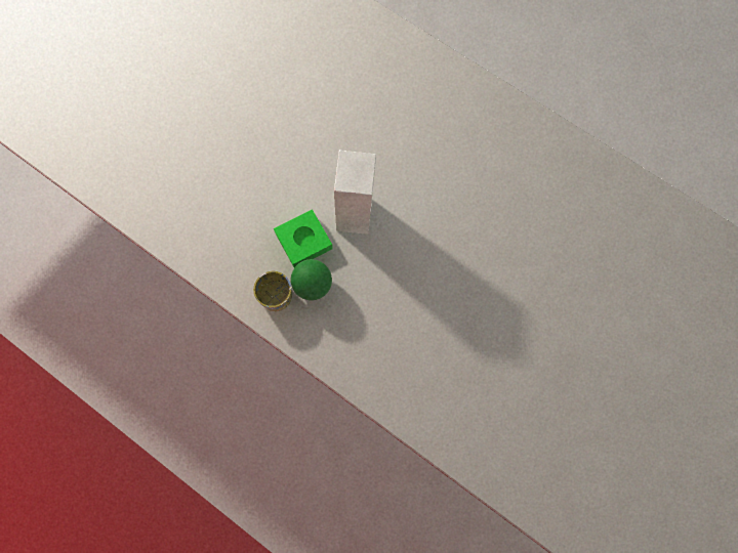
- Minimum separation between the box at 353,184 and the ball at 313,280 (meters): 0.062
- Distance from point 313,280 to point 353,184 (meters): 0.145
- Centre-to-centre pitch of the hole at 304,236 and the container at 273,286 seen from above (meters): 0.094
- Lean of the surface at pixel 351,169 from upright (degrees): 90
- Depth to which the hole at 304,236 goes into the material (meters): 0.011
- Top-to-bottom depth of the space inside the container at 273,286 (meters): 0.038
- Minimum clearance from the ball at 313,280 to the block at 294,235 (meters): 0.007
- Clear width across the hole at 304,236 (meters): 0.032
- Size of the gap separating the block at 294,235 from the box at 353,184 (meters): 0.018
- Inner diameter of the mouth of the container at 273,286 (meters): 0.048
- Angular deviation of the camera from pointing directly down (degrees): 16
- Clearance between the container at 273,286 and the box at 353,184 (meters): 0.107
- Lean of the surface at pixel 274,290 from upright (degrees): 90
